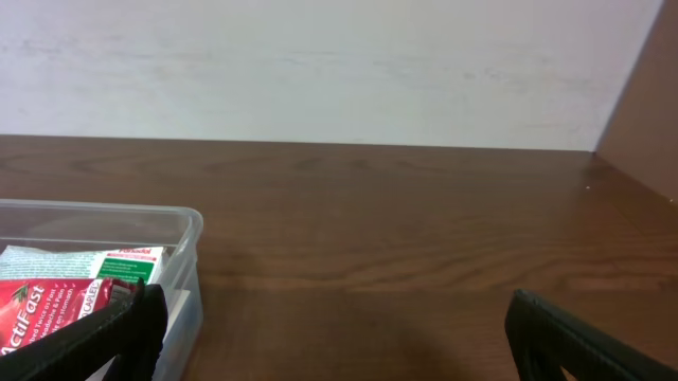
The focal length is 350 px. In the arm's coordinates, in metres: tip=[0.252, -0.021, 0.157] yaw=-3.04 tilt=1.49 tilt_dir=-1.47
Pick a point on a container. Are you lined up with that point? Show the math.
Container: at (55, 227)
Going straight down, the gripper lands: below the picture
Gap right in the picture ≈ -0.208 m
Gap up in the picture ≈ 0.140 m
Picture right, in the arm's axes = (cos(yaw), sin(yaw)) = (cos(-3.04), sin(-3.04)) = (-0.995, -0.101)
Picture up, in the arm's axes = (-sin(yaw), cos(yaw)) = (0.101, -0.995)
Move = gap right × picture right + gap up × picture up = -0.208 × (-0.995, -0.101) + 0.140 × (0.101, -0.995) = (0.221, -0.118) m
Target = tip + move = (0.252, -0.021) + (0.221, -0.118) = (0.473, -0.139) m
Length of the move = √(0.221² + (-0.118)²) = 0.251 m
Lined up (within 0.02 m)? 0.251 ≥ 0.02, so no
